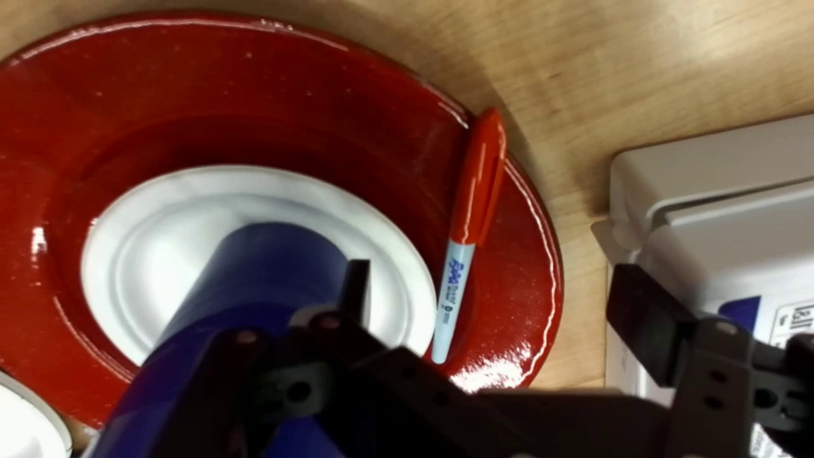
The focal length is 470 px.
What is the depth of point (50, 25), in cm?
15.2
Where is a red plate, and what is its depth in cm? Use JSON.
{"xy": [145, 96], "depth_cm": 14.9}
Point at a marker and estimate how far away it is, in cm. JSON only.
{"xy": [481, 172], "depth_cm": 15.3}
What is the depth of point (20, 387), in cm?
24.2
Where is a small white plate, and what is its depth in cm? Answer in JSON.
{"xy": [156, 234], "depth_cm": 18.7}
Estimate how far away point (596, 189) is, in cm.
19.1
